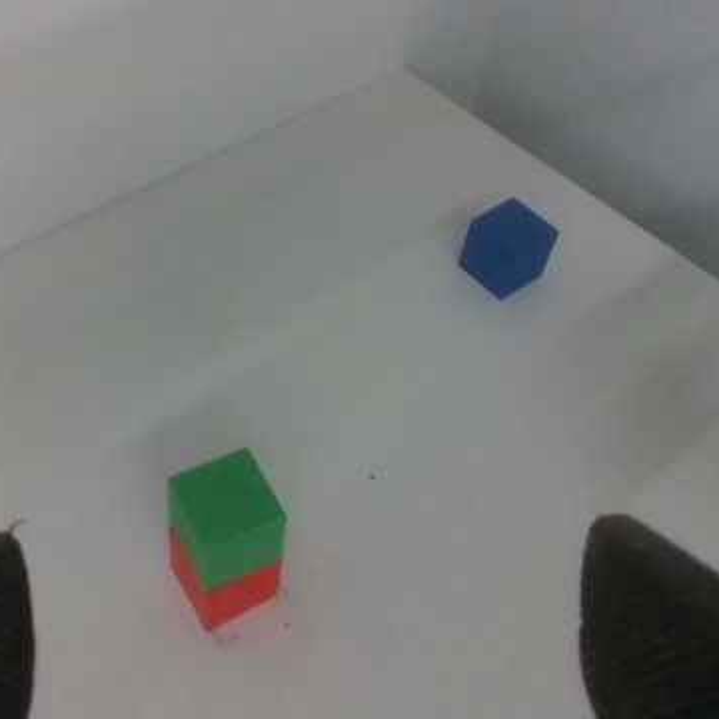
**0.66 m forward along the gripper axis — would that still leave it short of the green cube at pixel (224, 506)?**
nope

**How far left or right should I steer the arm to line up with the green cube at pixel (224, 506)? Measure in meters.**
left by 0.031 m

